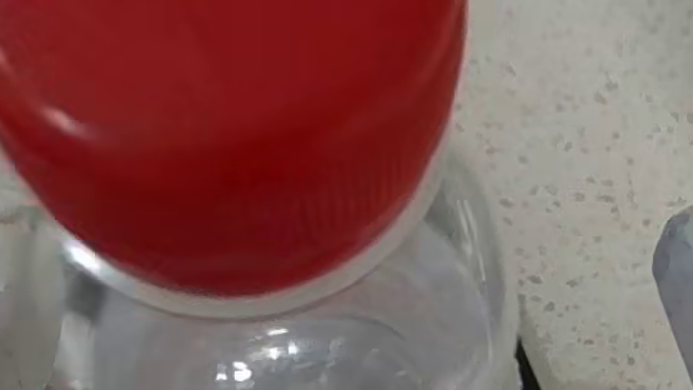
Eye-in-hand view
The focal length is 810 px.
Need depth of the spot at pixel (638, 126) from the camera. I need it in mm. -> Roughly 252 mm.
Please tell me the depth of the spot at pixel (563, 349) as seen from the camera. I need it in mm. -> Its depth is about 231 mm.
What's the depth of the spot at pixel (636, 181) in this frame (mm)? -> It's roughly 245 mm from the lens.
